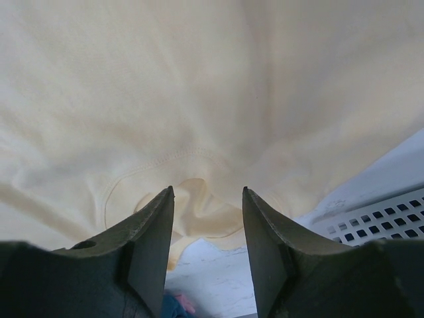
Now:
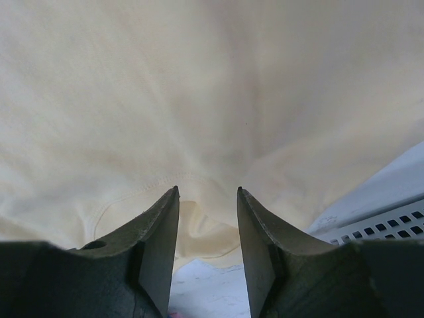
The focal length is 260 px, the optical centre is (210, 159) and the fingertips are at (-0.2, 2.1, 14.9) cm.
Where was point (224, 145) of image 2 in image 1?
[236, 123]
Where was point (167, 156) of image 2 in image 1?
[179, 129]
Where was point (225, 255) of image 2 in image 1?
[230, 235]
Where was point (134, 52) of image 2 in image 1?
[148, 18]
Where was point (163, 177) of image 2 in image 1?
[174, 152]
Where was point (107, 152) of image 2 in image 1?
[119, 124]
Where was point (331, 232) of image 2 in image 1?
[339, 216]
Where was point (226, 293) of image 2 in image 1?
[231, 277]
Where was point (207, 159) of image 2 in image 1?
[218, 135]
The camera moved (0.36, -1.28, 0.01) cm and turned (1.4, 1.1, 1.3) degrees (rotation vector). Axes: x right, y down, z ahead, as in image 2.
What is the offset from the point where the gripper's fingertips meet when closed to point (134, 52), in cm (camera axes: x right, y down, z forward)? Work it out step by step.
Same point in image 1: (148, 18)
Lens distortion: small
With the camera's turn undone = (148, 18) rotated by (-1.4, -1.1, -1.3) degrees = (140, 27)
Shift in y = 27 − 52 = -25 px
Pixels from centre = 27 − 159 = -132 px
Depth = (focal length × move down − pixels from centre × move ahead) ÷ shift = (260 × (-1.28) − (-132) × 0.01) ÷ (-25) = (-332.8 − (-1.32)) ÷ (-25) = -331.48 ÷ (-25) = 13.3 cm
Right of the camera = (x − centre x) × depth ÷ focal length = (134 − 210) × 13.3 ÷ 260 = -3.9 cm
Down from the camera = (y − centre y) × depth ÷ focal length = (52 − 159) × 13.3 ÷ 260 = -5.5 cm
Offset = (right, down, depth) − fingertips = (-3.9, -5.5, 13.3) − (-0.2, 2.1, 14.9) = (-3.7, -7.6, -1.6) cm
Between the fingers? no
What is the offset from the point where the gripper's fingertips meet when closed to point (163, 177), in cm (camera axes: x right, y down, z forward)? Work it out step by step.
Same point in image 1: (174, 152)
Lens distortion: small
With the camera's turn undone = (174, 152) rotated by (-1.4, -1.1, -1.3) degrees = (169, 159)
Shift in y = 159 − 177 = -18 px
Pixels from centre = 159 − 159 = 0 px
Depth = (focal length × move down − pixels from centre × move ahead) ÷ shift = (260 × (-1.28) − 0 × 0.01) ÷ (-18) = (-332.8 − 0) ÷ (-18) = -332.8 ÷ (-18) = 18.5 cm
Right of the camera = (x − centre x) × depth ÷ focal length = (163 − 210) × 18.5 ÷ 260 = -3.3 cm
Down from the camera = (y − centre y) × depth ÷ focal length = (177 − 159) × 18.5 ÷ 260 = 1.3 cm
Offset = (right, down, depth) − fingertips = (-3.3, 1.3, 18.5) − (-0.2, 2.1, 14.9) = (-3.1, -0.8, 3.6) cm
Between the fingers? no
